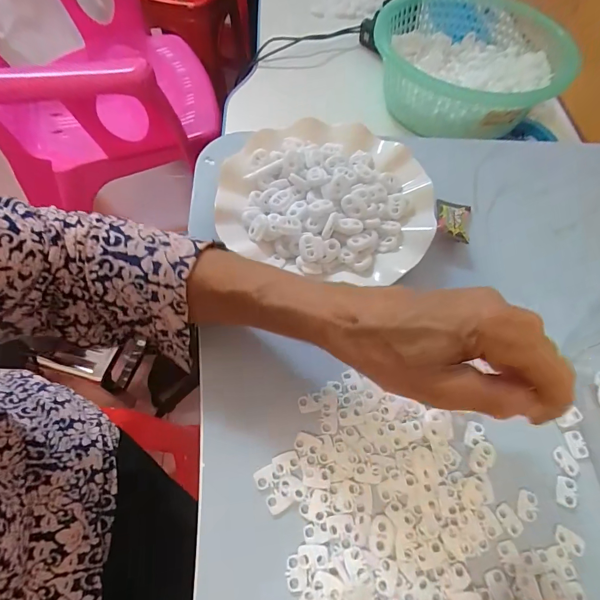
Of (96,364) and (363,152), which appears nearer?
(363,152)

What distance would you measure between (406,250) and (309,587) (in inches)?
9.63

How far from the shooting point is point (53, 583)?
0.29 m

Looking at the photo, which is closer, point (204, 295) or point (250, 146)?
point (204, 295)

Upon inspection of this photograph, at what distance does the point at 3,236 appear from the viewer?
22.1 centimetres

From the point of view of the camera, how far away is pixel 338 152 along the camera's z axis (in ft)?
1.17

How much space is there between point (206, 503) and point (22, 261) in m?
0.19

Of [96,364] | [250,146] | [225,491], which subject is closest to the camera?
[225,491]

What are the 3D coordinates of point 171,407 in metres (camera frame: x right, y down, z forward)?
(-0.332, 0.277, 0.997)

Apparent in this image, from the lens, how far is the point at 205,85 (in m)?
1.03

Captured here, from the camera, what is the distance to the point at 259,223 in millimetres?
312

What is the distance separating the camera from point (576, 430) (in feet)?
0.91

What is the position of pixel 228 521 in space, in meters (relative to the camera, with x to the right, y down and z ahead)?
(-0.045, 0.139, 0.241)

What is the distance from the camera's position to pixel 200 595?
8.75 inches

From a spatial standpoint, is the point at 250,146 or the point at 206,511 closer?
the point at 206,511

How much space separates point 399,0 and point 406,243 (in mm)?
394

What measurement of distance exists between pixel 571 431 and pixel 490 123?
0.36 m

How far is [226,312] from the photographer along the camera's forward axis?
0.25 m

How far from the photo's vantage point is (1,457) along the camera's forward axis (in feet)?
0.90

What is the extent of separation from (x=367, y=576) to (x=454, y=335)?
157mm

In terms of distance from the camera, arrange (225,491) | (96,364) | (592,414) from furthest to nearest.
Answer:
(96,364), (592,414), (225,491)

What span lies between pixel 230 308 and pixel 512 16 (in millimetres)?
595

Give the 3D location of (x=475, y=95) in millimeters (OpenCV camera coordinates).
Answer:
(193, -226, 425)
